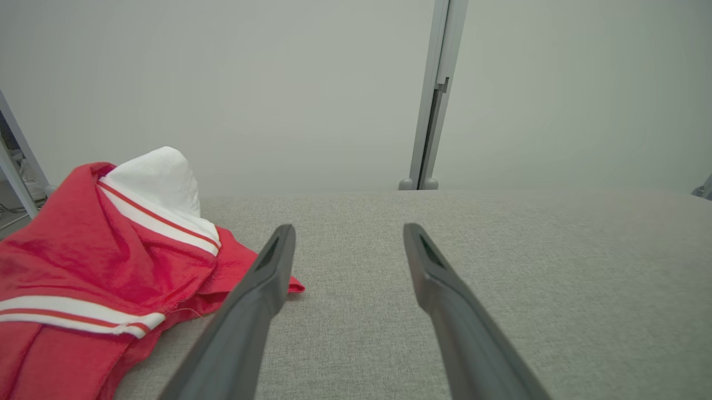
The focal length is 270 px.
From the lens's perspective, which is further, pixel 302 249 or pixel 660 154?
pixel 660 154

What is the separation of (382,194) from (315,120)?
1.121 ft

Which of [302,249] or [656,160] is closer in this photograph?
[302,249]

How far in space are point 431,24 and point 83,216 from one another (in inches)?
26.74

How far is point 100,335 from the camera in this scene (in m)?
0.159

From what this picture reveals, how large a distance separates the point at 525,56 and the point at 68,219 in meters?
0.840

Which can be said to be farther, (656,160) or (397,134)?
(656,160)

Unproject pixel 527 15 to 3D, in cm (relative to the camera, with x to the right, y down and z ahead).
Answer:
(37.9, -44.4, 58.5)

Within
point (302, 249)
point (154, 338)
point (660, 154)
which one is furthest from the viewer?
point (660, 154)

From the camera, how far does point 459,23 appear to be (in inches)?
23.07

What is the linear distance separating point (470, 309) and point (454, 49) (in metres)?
0.704

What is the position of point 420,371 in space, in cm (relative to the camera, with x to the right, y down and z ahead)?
(4.4, 11.1, 18.8)

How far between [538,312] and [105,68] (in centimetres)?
86.8

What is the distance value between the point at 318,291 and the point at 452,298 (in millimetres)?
190

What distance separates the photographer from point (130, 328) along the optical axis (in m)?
0.160

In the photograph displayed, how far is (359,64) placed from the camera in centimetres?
61.2

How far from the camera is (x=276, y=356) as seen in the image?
0.194 m

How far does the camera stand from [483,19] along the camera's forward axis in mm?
584

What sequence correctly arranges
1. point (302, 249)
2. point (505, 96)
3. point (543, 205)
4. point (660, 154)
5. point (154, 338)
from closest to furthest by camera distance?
point (154, 338), point (302, 249), point (543, 205), point (505, 96), point (660, 154)

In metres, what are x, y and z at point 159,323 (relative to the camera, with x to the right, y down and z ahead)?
(-0.130, 0.072, 0.175)

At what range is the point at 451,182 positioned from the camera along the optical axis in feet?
2.592

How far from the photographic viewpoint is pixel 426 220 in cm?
35.2

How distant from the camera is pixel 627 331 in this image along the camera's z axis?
0.217 m
